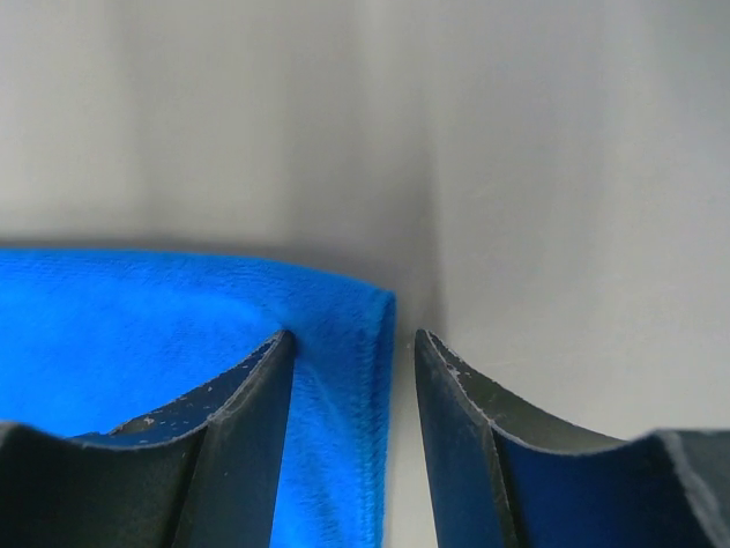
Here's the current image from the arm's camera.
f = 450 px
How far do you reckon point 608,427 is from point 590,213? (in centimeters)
7.4
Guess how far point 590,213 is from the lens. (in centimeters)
14.0
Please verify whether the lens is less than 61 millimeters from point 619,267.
No.
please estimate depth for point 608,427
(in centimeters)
15.4
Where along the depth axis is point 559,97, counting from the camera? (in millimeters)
134
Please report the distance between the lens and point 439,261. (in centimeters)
14.6
